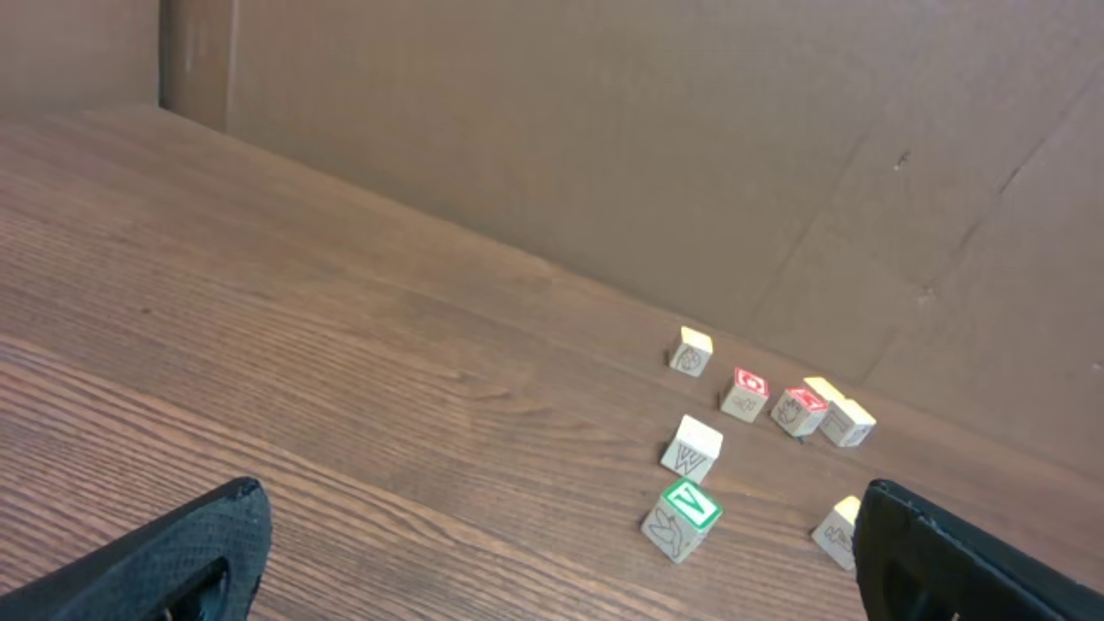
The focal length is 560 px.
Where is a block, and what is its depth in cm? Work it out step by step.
Position in the image: (680, 520)
Opposite edges: (657, 544), (704, 493)
Size in pixels = √((704 - 657)² + (544 - 493)²) = 69 px
Physical size ≈ 4.0 cm
Depth = focal length × physical size / size in pixels = 560 × 4.0 / 69 = 32.5 cm
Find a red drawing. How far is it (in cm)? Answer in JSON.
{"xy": [749, 380], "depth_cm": 48.2}
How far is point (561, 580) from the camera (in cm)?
28.7
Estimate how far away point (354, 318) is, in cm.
41.8
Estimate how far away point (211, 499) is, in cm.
7.8
